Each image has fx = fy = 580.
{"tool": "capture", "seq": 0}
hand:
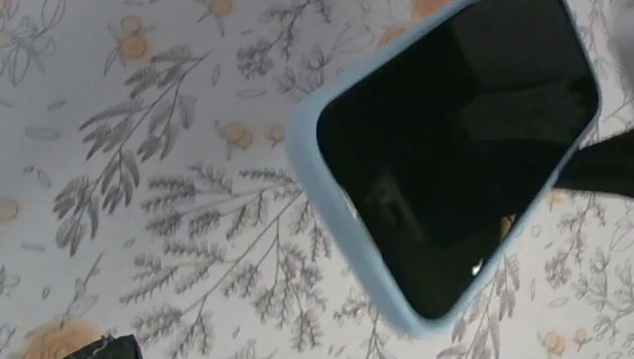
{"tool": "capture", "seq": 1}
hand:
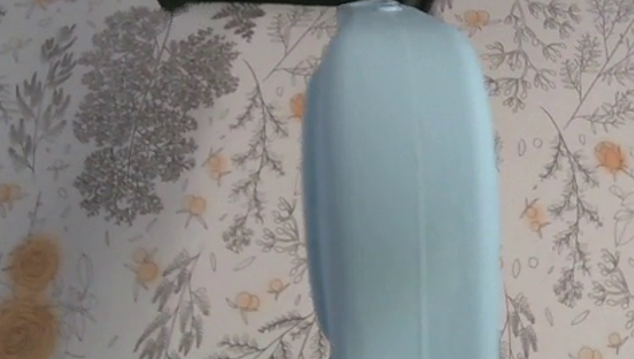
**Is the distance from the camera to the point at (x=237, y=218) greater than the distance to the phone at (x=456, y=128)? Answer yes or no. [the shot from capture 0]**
yes

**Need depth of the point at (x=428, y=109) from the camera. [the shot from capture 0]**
0.165 metres

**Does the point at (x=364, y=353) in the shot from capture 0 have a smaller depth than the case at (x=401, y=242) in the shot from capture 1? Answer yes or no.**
no

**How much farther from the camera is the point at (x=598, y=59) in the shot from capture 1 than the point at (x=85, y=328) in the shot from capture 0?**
0.123 metres

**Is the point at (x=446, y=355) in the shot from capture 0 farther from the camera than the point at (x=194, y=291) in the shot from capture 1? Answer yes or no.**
no

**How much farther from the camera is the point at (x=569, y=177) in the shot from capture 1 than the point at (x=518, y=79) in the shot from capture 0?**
0.161 metres

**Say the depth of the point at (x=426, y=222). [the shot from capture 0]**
0.156 metres

